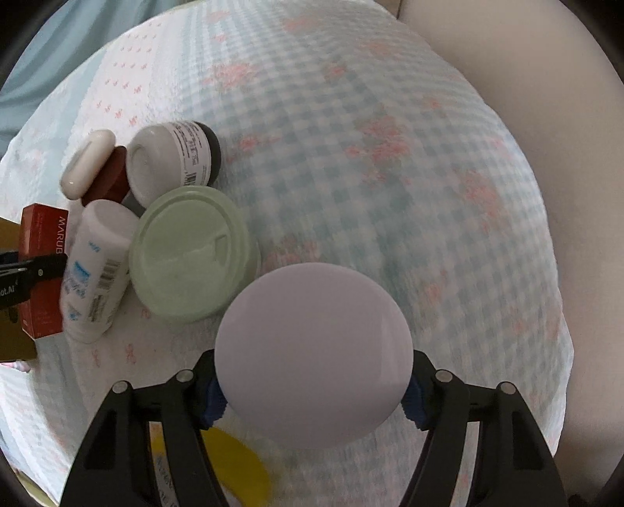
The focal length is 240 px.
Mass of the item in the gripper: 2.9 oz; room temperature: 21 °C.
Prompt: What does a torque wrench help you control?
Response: It helps you control how tightly a bolt or nut is turned.

Prompt: dist the surface at (356, 174) to the round white lid at pixel (314, 351) (centimetres)?
Response: 11.8 cm

Prompt: farther from camera: the round white lid at pixel (314, 351) than the surface at (518, 281)? Reply YES or NO.
Response: NO

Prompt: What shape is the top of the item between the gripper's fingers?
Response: It is round.

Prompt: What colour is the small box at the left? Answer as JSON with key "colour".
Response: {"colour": "red"}

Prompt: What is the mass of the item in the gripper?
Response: 2.9 oz

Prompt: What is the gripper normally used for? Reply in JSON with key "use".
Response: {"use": "grasping and holding objects"}

